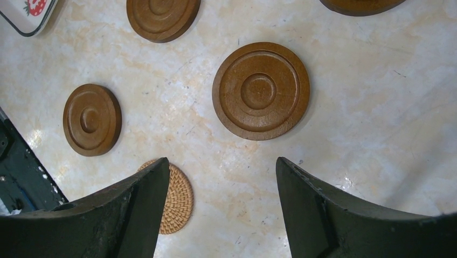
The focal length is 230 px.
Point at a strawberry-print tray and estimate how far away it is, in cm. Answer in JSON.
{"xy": [26, 13], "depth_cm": 40.1}
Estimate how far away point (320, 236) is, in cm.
8.2
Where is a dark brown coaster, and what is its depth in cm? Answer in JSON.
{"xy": [261, 85], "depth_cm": 26.3}
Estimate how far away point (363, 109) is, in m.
0.234
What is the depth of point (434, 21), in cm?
21.3
